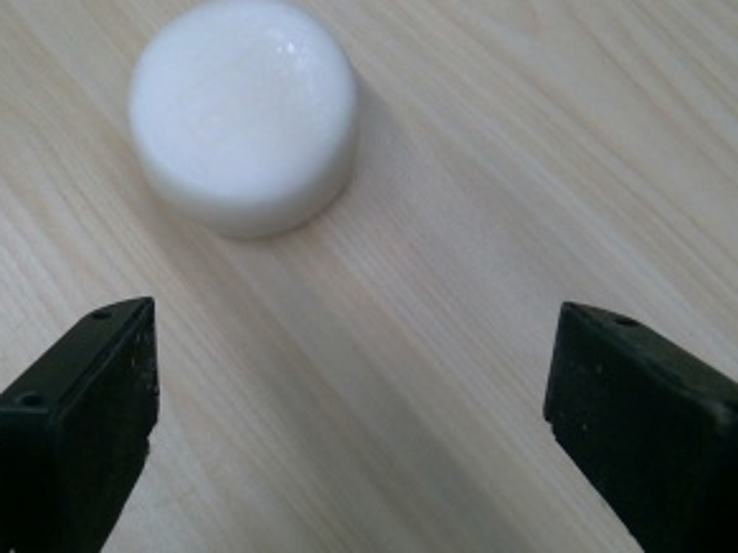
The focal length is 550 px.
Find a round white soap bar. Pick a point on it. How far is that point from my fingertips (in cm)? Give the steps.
Where the fingertips would meet: pixel (341, 320), depth ≈ 11.2 cm
Round white soap bar: pixel (244, 92), depth ≈ 14.9 cm
Ahead = object depth − fingertip depth = 14.9 − 11.2 = 3.7 cm
Right of the fingertips ≈ -2.3 cm
Down from the fingertips ≈ -5.9 cm
Straight-line distance = √(ahead² + right² + down²) = √(3.7² + (-2.3)² + (-5.9)²) = 7.3 cm
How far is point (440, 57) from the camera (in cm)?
18.6
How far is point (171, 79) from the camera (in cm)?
15.0
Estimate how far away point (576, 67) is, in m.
0.18
